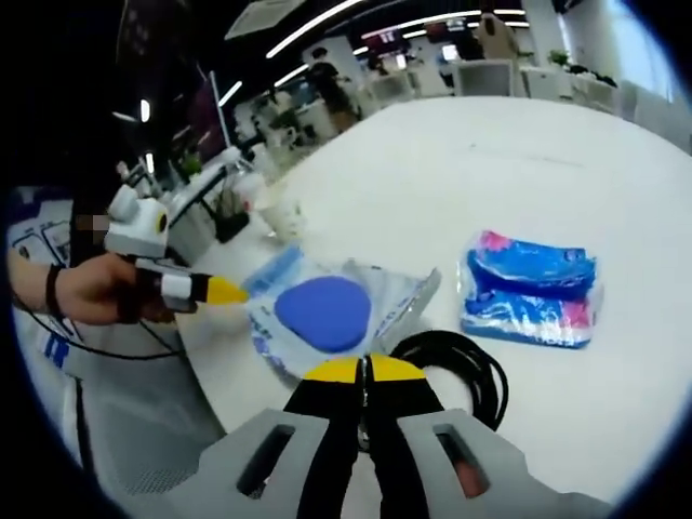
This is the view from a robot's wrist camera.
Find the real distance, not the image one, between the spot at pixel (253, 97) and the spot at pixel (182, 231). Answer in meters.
3.855 m
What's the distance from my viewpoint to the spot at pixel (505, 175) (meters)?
0.281 m
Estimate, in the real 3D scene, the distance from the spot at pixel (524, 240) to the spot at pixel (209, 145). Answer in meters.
0.747 m
